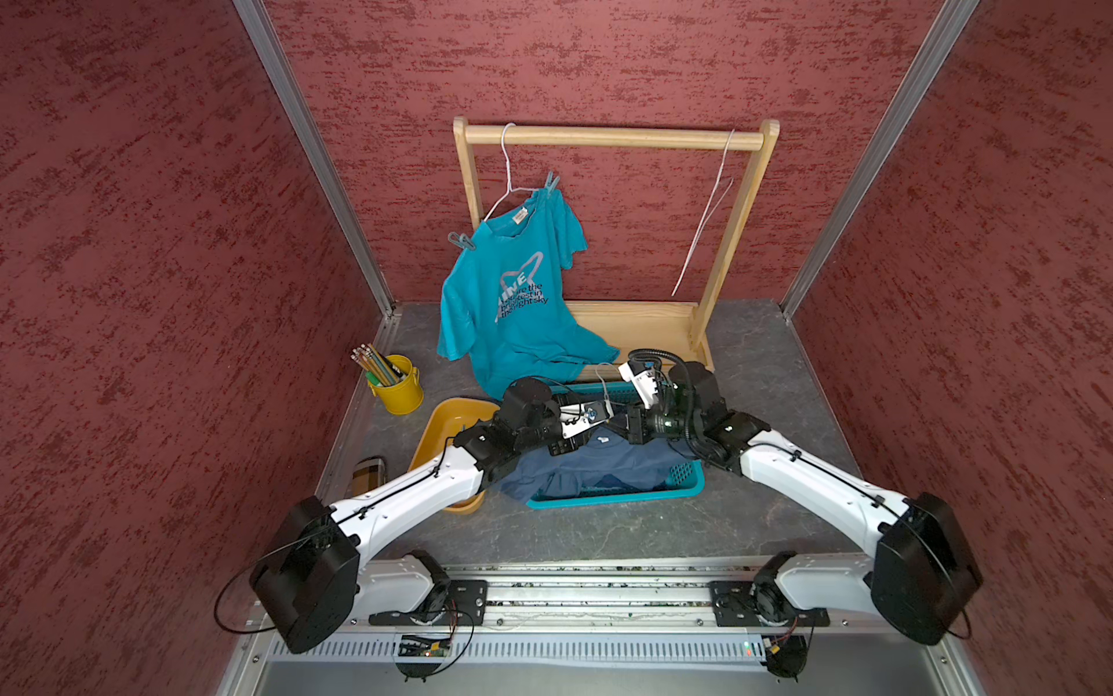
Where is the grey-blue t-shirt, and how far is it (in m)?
(531, 474), 0.788 m
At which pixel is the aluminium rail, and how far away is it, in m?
(819, 616), 0.742 m
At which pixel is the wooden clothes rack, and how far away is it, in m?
(675, 334), 1.148 m
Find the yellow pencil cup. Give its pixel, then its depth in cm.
(404, 396), 95.4 cm
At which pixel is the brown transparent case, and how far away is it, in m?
(367, 473), 0.869 m
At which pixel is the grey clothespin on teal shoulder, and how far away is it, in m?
(463, 241), 0.713 m
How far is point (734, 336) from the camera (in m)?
1.169
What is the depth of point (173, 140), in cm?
59.2
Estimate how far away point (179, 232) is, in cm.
60.1
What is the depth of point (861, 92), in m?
0.826
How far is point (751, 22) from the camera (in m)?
0.732
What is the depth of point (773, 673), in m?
0.695
